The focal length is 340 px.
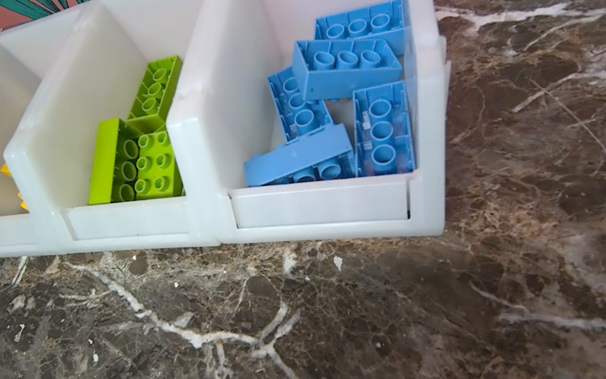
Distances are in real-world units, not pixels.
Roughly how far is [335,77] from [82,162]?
180mm

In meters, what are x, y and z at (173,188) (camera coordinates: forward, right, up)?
(0.241, -0.091, -0.001)

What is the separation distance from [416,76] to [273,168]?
0.294 ft

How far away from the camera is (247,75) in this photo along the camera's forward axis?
0.220 m

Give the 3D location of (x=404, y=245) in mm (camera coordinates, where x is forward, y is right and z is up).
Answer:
(187, 56, -30)

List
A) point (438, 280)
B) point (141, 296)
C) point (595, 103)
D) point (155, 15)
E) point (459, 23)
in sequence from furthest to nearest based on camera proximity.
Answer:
point (155, 15) → point (459, 23) → point (141, 296) → point (595, 103) → point (438, 280)

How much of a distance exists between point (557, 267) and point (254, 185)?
15.8cm

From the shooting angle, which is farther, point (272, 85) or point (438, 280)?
point (272, 85)

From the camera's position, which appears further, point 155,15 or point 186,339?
point 155,15

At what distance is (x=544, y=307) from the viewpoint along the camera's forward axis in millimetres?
152

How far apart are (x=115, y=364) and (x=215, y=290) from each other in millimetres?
77

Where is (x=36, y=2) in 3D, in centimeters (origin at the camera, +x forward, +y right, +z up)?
(55.2, -41.2, 26.7)

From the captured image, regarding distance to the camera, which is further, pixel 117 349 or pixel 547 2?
pixel 547 2

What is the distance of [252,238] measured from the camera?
0.605 ft

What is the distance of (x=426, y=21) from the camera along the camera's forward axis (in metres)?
0.153

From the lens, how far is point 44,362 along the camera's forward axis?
22.4 cm

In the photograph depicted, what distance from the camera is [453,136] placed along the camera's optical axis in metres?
0.211

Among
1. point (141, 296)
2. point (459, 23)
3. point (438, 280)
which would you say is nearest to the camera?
point (438, 280)

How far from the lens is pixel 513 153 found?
194 millimetres

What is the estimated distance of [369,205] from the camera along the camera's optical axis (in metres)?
0.163

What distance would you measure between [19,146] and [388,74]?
230 millimetres

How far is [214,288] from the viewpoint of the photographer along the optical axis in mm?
211

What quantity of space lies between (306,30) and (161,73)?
5.16 inches
